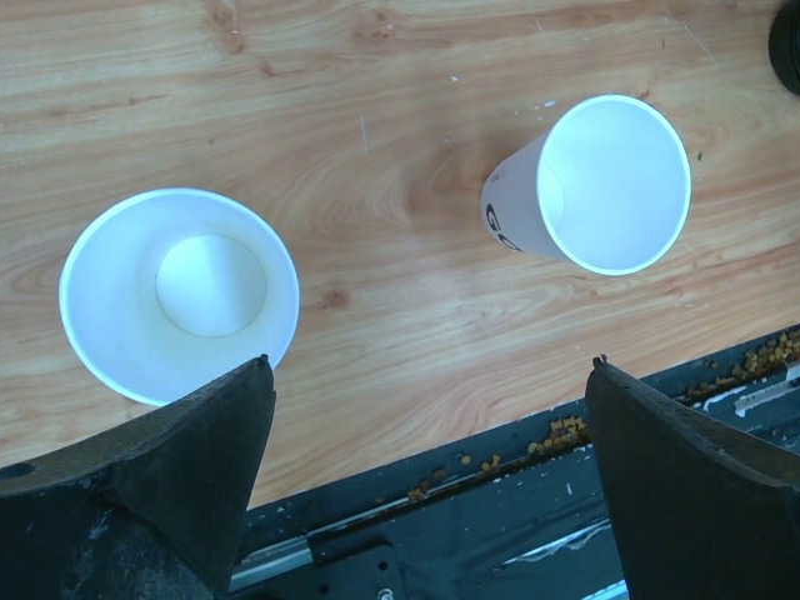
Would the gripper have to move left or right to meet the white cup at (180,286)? left
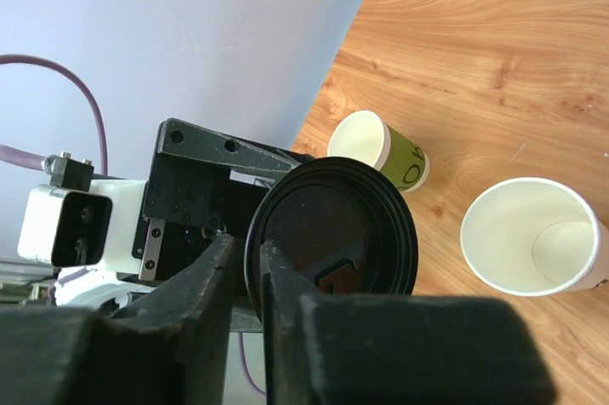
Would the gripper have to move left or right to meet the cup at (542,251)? right
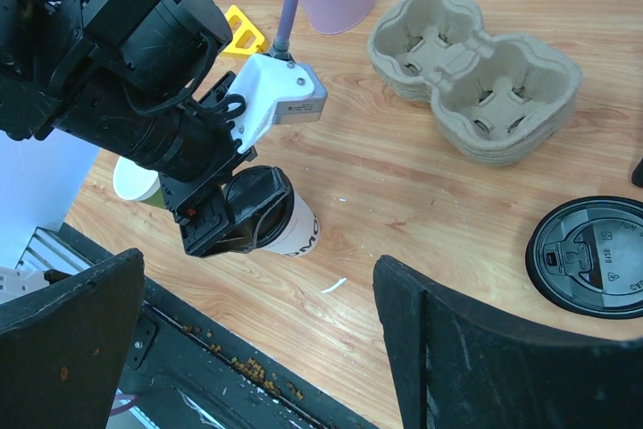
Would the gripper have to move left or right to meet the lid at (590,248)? right
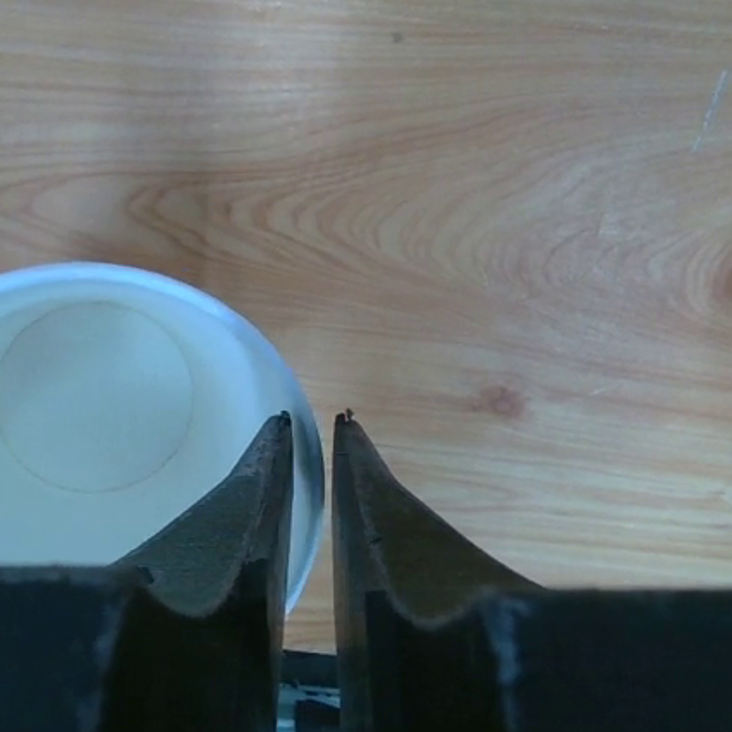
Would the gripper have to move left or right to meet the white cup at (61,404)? left
